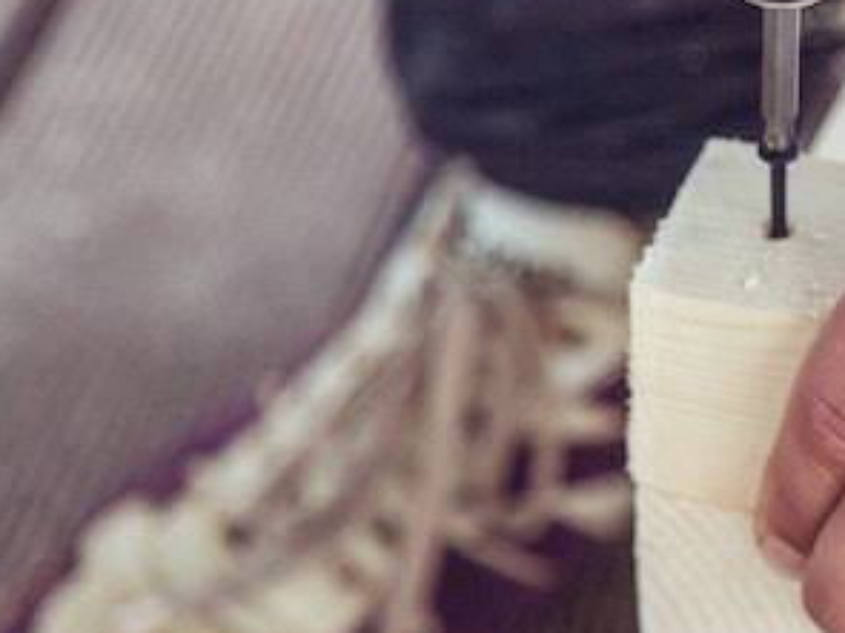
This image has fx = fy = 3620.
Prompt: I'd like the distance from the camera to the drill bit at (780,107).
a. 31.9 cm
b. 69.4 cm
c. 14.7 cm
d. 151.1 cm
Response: b

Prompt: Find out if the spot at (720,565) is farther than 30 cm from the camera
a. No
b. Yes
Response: b

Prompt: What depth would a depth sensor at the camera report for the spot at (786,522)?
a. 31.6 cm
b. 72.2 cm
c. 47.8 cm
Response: b

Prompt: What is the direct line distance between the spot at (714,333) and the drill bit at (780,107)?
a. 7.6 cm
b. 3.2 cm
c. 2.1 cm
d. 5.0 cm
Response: d

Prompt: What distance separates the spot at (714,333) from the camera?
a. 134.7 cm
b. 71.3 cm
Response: b

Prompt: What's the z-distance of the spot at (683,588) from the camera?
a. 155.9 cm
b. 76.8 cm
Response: b

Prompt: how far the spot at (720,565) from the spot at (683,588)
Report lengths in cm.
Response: 1.1 cm

